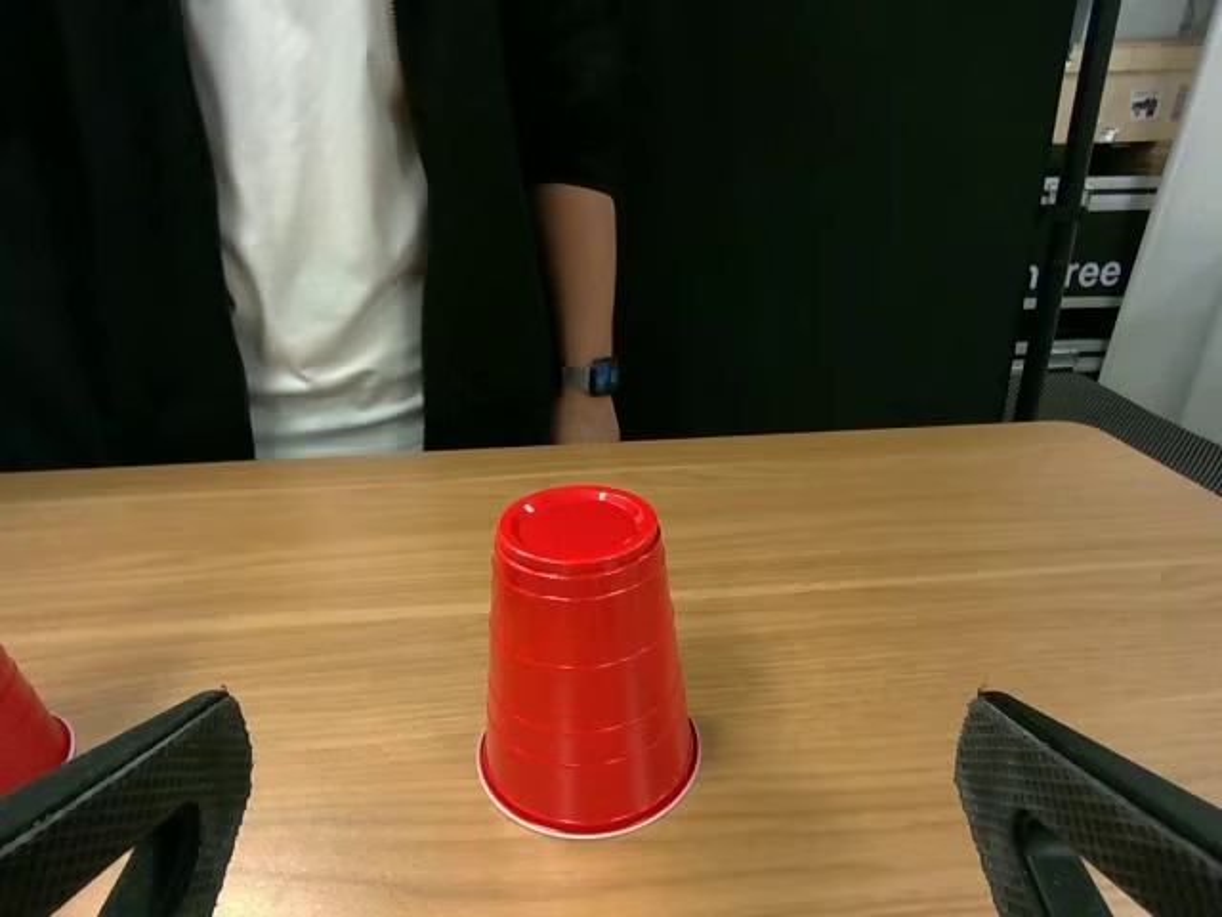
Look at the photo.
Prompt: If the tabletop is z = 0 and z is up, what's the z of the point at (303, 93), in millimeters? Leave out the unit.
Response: 284

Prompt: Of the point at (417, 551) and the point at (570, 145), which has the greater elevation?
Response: point at (570, 145)

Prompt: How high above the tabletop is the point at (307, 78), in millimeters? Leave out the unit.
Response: 293

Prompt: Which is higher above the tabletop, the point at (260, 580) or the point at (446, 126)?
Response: point at (446, 126)

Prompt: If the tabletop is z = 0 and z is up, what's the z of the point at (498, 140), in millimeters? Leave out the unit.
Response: 244

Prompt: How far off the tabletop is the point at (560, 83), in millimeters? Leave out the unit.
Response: 285

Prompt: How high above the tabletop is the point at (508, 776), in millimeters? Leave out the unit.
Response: 16

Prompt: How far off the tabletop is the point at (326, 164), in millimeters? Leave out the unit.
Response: 232

